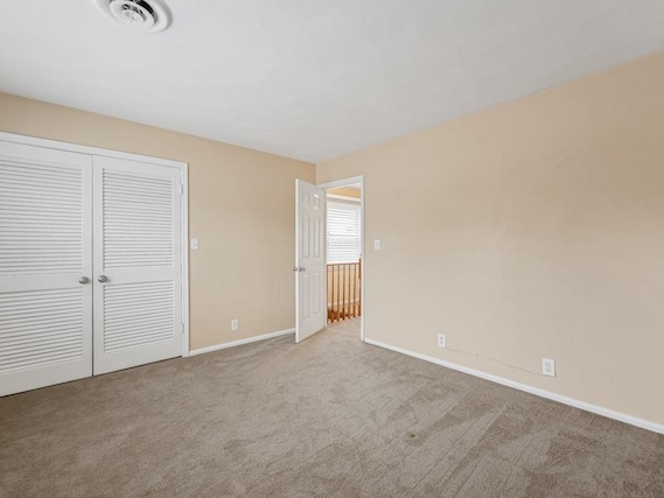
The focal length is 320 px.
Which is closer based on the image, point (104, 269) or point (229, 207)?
point (104, 269)

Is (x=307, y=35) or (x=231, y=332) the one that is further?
(x=231, y=332)

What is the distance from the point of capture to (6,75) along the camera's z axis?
2.08m

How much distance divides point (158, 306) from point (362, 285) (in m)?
2.28

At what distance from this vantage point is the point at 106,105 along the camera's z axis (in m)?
2.57

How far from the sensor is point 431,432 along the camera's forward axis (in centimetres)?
206

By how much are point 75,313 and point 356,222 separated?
4699 mm

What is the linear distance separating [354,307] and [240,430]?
12.8 ft

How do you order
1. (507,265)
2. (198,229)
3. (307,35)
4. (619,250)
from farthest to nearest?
(198,229), (507,265), (619,250), (307,35)

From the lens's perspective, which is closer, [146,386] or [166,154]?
[146,386]

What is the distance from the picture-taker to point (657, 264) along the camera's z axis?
2095 millimetres

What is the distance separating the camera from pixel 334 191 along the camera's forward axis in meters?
5.74

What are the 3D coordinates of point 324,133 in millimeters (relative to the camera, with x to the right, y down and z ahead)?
(-84, -1217, 3329)

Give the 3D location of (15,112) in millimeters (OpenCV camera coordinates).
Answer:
(-2502, -1078, 2365)

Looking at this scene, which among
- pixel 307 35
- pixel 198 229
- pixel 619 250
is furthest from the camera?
pixel 198 229

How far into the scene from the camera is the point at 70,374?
263 cm

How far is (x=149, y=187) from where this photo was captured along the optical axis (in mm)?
3032

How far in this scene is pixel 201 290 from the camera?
3407mm

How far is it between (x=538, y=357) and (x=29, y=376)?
13.4 feet

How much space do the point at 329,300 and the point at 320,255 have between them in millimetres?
1771

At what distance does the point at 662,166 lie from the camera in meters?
2.08

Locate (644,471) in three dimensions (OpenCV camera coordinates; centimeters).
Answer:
(164, 117, 175)

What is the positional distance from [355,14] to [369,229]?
242 cm
